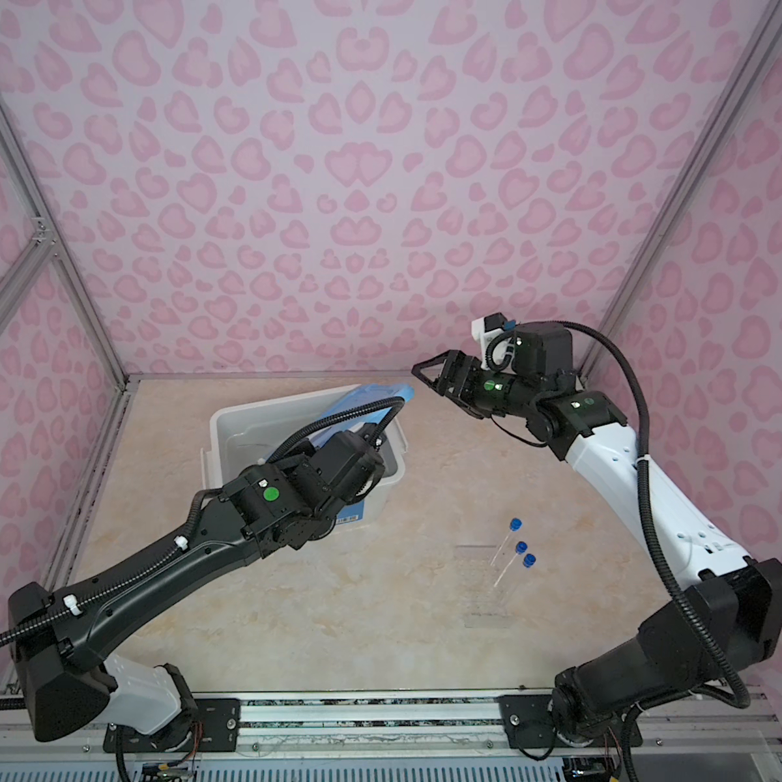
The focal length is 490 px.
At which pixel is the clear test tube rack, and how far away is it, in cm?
(496, 610), 85.8 cm
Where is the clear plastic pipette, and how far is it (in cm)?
(306, 560), 92.3 cm
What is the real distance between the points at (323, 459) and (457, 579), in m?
0.52
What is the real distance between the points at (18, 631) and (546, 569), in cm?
84.8
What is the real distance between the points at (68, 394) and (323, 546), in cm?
63.6
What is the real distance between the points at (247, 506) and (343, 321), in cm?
75.2
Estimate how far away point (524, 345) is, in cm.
60.9
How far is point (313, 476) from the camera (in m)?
0.52
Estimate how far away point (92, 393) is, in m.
1.16
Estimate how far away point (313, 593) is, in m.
0.89
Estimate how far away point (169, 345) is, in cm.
119.9
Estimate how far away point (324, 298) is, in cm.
110.1
